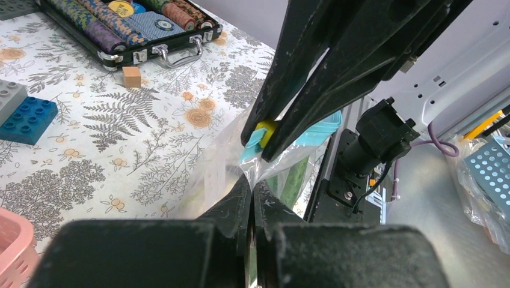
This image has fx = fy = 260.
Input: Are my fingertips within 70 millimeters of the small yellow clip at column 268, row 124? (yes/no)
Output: yes
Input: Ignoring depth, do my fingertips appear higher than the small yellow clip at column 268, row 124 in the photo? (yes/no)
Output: no
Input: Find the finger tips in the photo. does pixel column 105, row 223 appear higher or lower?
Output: lower
